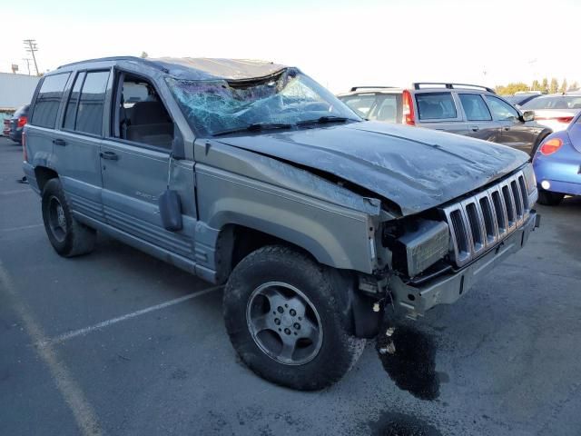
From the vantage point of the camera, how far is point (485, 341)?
3285mm

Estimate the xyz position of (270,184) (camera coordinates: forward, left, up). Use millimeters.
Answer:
(2623, 115, 186)

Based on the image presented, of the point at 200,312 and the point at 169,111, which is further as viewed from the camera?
the point at 200,312

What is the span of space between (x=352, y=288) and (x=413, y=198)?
0.58 meters

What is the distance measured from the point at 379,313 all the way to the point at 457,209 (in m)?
0.71

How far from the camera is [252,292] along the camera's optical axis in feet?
9.26

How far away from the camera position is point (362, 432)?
246 cm

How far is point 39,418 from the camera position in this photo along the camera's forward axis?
2607 millimetres

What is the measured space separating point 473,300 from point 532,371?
1005 millimetres

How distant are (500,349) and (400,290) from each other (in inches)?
51.6

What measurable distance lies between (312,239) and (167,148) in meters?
1.48

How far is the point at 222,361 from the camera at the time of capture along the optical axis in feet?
10.3

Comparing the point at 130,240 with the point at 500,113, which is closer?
the point at 130,240

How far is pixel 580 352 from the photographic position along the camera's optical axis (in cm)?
310

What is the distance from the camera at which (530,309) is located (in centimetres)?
372

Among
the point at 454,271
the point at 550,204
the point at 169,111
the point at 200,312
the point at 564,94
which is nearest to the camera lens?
the point at 454,271

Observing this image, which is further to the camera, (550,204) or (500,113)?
(500,113)

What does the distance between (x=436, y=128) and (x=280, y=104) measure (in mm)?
4317

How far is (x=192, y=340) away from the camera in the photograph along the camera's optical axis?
3426 millimetres

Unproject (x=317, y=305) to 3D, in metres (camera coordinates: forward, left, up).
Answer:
(2.54, -0.15, -0.48)

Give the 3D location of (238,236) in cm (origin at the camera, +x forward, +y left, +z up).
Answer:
(308, 35, -12)

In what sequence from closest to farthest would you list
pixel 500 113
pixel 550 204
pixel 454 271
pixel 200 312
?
1. pixel 454 271
2. pixel 200 312
3. pixel 550 204
4. pixel 500 113

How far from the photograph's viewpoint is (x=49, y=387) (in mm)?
2881
